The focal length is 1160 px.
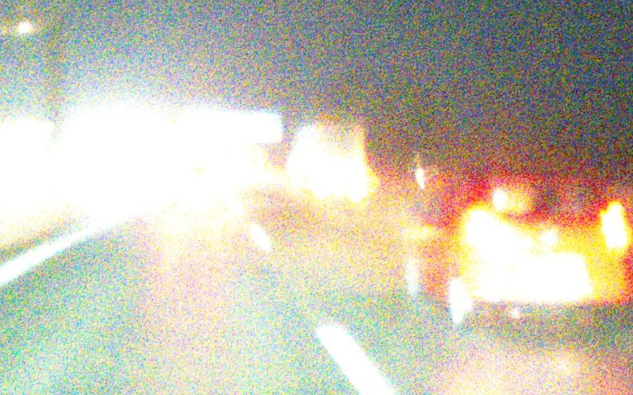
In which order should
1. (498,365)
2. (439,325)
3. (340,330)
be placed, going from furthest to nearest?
(439,325) → (340,330) → (498,365)

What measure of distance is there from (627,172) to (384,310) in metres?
3.31

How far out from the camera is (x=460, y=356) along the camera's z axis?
31.6 ft

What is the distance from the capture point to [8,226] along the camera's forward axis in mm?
22299

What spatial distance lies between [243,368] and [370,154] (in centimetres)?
5505

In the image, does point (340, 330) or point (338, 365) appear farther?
point (340, 330)

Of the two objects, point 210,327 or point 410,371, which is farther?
point 210,327

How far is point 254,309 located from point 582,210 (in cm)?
391

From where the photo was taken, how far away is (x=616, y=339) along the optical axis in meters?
9.62

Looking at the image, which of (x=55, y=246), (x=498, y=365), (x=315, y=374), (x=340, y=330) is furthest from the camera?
(x=55, y=246)

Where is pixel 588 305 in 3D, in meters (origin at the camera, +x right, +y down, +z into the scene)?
(2.19, 0.83, 9.65)

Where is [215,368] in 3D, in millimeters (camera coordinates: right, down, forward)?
(-756, 1229, 8731)

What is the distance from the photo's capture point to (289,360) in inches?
365

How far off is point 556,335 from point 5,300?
21.7ft

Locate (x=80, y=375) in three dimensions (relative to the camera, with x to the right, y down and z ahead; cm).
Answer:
(-172, 124, 838)

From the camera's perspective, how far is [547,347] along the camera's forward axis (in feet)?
32.3

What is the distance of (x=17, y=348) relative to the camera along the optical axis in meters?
9.59

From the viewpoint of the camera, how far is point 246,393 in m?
7.92

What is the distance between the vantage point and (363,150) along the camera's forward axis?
209 ft

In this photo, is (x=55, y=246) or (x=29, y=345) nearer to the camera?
(x=29, y=345)

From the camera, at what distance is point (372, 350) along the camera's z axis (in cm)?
918

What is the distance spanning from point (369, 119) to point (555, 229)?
54.1m

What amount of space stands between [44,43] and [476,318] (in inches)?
1204
